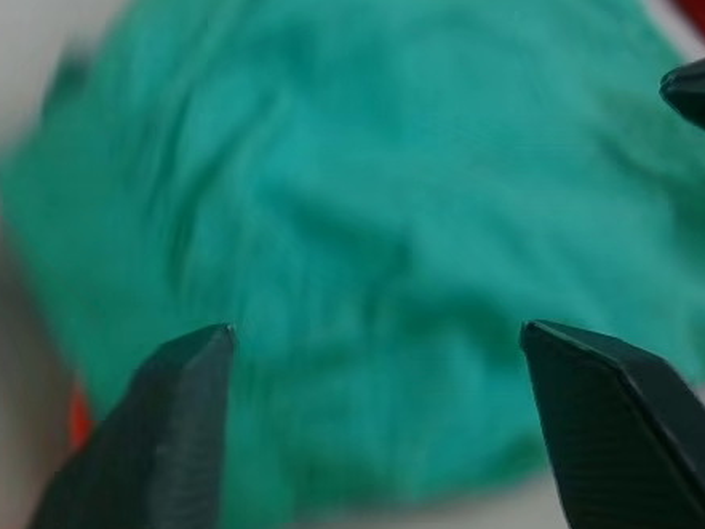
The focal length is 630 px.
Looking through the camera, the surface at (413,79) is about 0.184 meters away.
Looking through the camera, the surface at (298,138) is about 0.151 meters away.
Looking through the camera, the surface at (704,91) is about 0.232 meters away.
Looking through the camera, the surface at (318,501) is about 0.110 meters away.
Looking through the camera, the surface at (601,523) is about 0.075 meters away.
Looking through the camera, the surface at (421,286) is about 0.145 meters away.
